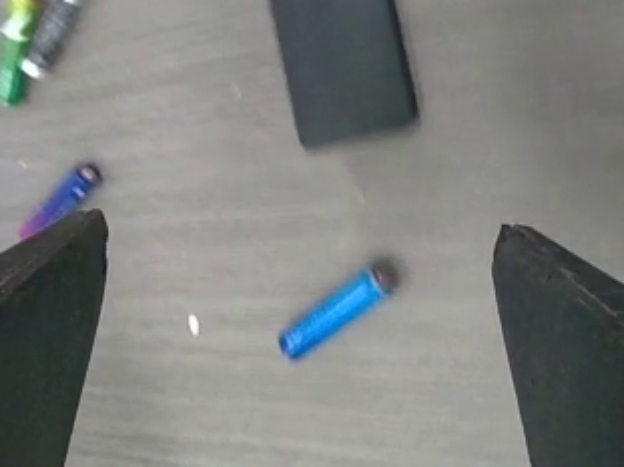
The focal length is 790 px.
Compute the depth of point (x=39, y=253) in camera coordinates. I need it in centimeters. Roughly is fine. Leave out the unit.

12

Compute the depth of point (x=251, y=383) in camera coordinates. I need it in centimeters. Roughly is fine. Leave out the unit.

27

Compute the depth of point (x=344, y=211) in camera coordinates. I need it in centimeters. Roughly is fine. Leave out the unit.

24

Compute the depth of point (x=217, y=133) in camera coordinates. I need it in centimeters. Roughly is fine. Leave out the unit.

26

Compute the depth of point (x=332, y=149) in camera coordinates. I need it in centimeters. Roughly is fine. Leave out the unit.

24

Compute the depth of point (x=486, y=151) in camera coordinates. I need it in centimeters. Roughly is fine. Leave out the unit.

21

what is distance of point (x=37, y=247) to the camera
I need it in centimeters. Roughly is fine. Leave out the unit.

13

